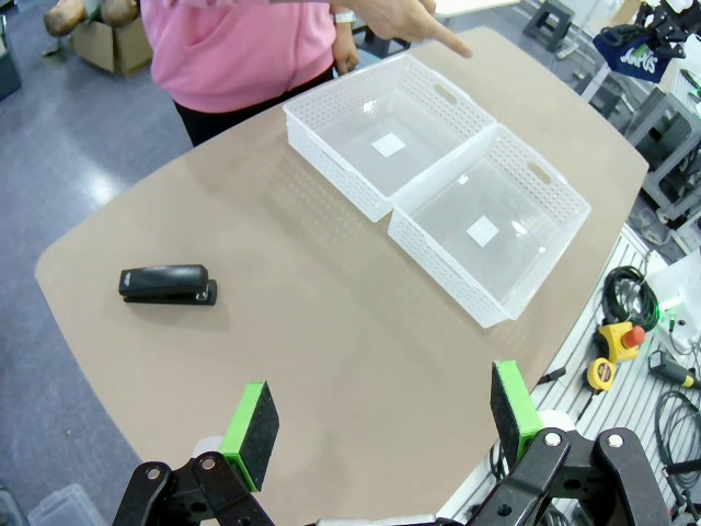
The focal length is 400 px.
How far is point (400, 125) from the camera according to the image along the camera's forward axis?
2.177 ft

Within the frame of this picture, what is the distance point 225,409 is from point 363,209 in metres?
0.322

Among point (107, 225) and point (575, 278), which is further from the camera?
point (575, 278)

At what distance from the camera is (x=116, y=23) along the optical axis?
4.805 feet

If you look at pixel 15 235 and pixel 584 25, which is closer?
pixel 15 235

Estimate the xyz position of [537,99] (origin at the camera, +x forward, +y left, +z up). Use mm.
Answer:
(812, -437, 402)

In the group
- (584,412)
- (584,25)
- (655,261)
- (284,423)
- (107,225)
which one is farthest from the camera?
(584,25)

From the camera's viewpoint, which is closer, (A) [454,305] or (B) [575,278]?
(A) [454,305]

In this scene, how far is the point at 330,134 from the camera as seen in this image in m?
0.623

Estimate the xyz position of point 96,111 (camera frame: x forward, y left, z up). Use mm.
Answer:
(1692, 1358, 841)

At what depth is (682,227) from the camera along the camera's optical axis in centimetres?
210.7

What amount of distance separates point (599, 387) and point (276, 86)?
834mm

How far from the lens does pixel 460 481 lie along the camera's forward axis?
0.425m

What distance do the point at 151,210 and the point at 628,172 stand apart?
994 millimetres

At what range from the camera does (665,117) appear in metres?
2.270

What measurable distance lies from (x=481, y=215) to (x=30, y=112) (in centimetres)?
245.6

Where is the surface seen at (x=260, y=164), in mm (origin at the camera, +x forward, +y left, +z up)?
(571, 138, 156)

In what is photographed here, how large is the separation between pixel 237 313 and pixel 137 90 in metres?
1.960

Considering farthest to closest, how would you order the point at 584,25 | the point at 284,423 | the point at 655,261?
the point at 584,25, the point at 655,261, the point at 284,423

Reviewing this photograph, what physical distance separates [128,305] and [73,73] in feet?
7.639

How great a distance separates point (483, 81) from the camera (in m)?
0.790

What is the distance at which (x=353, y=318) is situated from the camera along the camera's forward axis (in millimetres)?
494

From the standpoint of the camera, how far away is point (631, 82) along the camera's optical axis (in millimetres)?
3020
